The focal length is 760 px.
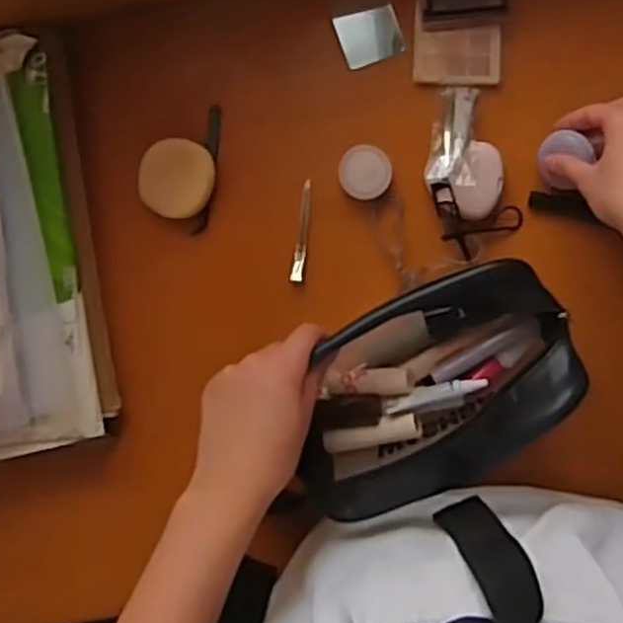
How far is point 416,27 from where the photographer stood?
59.8 cm

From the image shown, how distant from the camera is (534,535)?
0.460 m

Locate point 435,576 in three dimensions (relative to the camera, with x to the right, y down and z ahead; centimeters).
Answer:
(7.2, 14.7, 46.0)

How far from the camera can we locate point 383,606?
0.445 m

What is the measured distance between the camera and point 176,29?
25.03 inches

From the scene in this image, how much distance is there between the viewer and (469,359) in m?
0.563

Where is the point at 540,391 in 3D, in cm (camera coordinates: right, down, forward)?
(15.0, 4.8, 50.2)

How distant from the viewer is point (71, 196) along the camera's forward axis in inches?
24.59

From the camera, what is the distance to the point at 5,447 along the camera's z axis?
63.3cm

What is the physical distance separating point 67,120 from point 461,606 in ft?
1.536

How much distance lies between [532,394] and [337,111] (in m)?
0.282

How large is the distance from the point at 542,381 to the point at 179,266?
0.314 m

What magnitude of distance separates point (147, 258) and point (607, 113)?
38.5 cm

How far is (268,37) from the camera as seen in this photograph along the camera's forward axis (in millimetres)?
632

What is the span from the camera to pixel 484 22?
593 mm

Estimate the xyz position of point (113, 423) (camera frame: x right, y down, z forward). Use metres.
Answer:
(-0.158, 0.084, 0.635)
